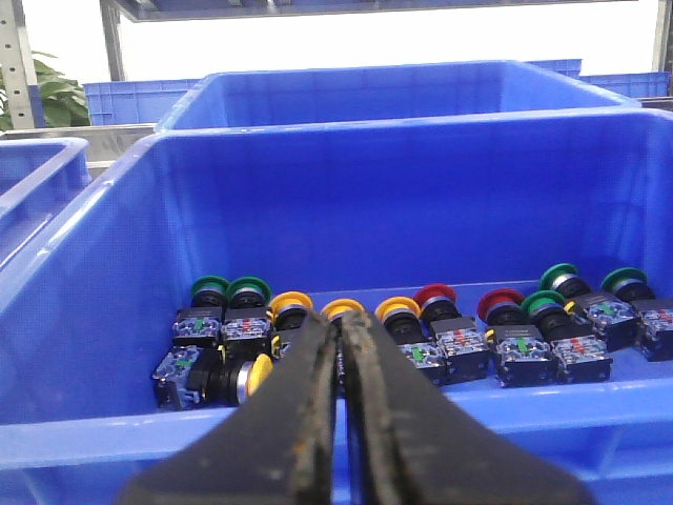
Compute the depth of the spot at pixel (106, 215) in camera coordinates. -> The depth of the spot at pixel (106, 215) is 30.1 centimetres.
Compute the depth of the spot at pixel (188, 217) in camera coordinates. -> The depth of the spot at pixel (188, 217) is 43.6 centimetres.
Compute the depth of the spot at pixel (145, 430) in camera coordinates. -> The depth of the spot at pixel (145, 430) is 15.0 centimetres.
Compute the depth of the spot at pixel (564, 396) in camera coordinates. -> The depth of the spot at pixel (564, 396) is 16.5 centimetres.
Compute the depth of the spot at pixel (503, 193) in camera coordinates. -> The depth of the spot at pixel (503, 193) is 45.0 centimetres.
